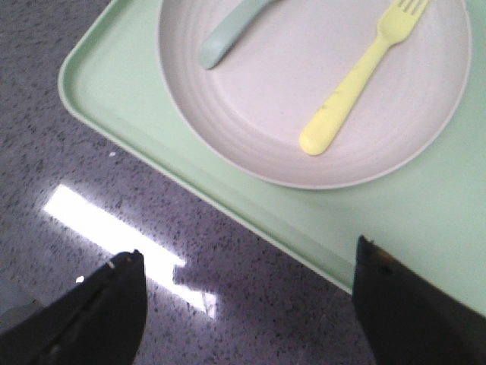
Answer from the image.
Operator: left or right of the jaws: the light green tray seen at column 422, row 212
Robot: Should be right.
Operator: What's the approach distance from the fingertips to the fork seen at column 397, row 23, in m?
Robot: About 0.219m.
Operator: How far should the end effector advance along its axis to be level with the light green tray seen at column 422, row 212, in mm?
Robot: 151mm from the fingertips.
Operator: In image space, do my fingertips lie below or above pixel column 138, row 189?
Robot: In the image, the fingertips are below pixel column 138, row 189.
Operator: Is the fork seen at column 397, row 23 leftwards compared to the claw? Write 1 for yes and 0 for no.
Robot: 0
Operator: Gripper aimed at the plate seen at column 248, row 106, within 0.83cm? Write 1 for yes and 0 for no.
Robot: 0
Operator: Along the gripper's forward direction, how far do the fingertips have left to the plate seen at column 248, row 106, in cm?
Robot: Looks like 18.5cm.
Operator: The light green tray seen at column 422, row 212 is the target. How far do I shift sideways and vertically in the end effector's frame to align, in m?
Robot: Move 0.129m right and 0.052m down.
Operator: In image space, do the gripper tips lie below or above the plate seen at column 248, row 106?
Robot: The gripper tips appear below the plate seen at column 248, row 106 in the shot.
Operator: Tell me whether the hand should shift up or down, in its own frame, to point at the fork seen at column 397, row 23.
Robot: The gripper should go up.
